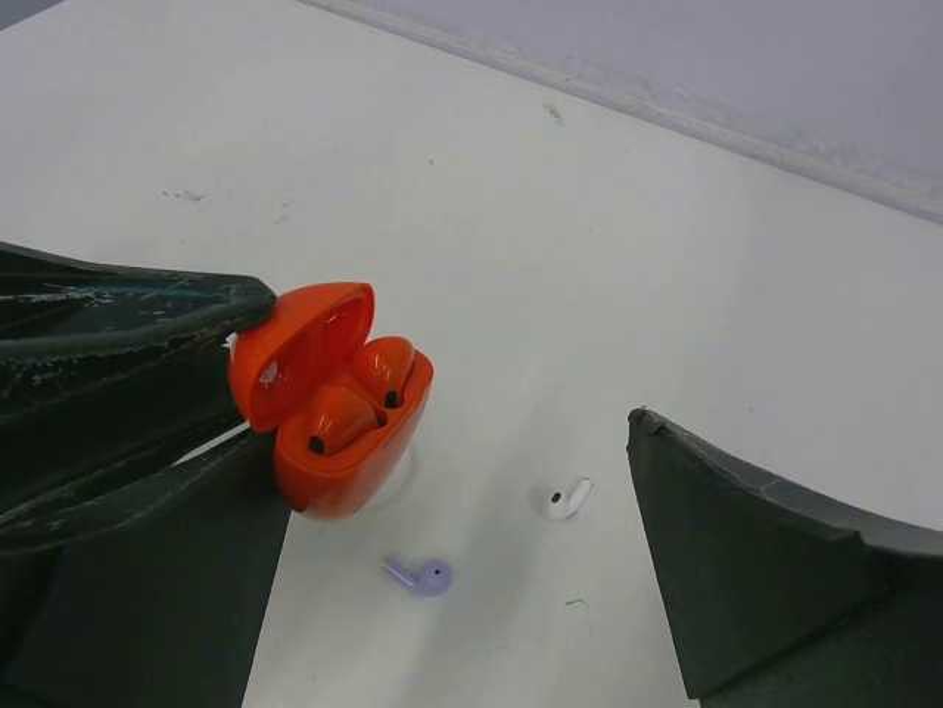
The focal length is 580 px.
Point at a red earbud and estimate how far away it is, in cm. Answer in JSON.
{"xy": [380, 368], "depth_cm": 13.0}
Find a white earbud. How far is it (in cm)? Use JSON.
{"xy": [562, 505], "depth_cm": 28.2}
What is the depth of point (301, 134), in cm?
43.7
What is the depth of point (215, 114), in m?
0.443
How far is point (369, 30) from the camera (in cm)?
52.8
